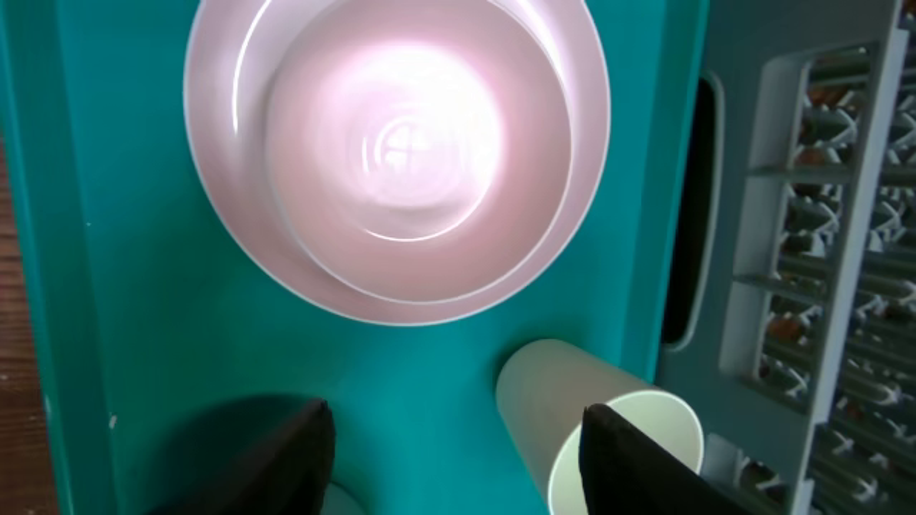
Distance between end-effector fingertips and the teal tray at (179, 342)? Approx. 0.174 m.
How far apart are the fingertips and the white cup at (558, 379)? Approx. 0.134 m.
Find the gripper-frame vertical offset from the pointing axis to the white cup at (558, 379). 0.075 m down.
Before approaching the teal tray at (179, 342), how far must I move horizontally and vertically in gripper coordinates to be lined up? 0.128 m to the left / 0.056 m down.
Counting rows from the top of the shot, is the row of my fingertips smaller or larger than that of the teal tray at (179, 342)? Larger.
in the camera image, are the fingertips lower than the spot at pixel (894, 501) No.
